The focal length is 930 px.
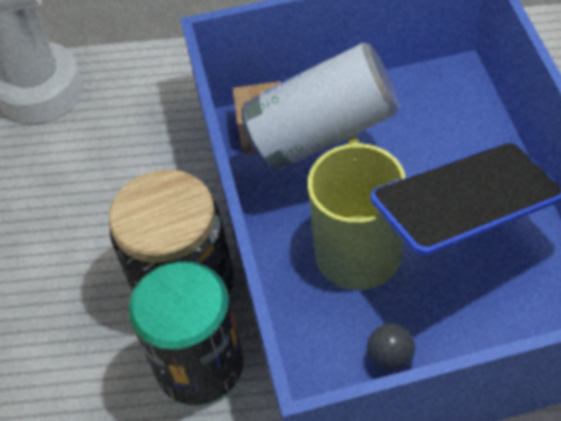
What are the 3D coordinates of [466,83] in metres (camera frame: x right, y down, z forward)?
(0.189, -0.129, 0.936)

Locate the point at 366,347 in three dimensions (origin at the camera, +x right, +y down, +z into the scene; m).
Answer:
(0.072, 0.115, 0.774)

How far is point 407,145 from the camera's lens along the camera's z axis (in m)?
0.896

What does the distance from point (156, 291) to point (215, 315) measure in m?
0.050

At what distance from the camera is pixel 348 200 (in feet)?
2.713

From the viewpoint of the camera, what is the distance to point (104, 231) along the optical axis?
870 mm

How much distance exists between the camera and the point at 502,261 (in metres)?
0.811

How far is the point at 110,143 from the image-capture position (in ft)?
3.055

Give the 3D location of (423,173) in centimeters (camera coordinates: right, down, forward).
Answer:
(11.5, -2.9, 73.8)

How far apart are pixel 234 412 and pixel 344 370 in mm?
96

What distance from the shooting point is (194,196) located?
74.4 cm

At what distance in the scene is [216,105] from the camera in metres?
0.941

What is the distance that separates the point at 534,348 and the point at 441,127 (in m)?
0.325

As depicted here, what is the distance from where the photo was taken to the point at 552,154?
2.678 ft

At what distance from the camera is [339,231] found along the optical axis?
0.739m
